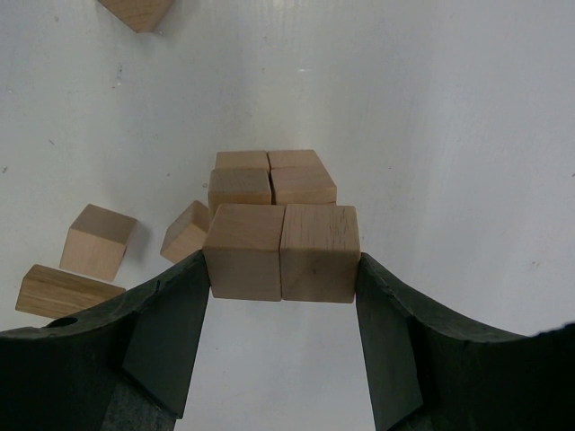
From the viewpoint of someone looking back toward the camera, is the wood block at <320, 251> left of the cube at <99, 235>?
Yes.

To decrease the gap between the wood block at <320, 251> and the cube at <99, 235> by moving only the wood block at <320, 251>, do I sweep it right or left in the image?
Left.

If the camera fired its flash, would the cube at <99, 235> catch more of that light than the wood block at <320, 251>?
No.

In 'the wood block at <320, 251> is ___ the camera than the cube at <99, 235>', which phrase, farther from or closer to, would make the sentence right?
Closer to.

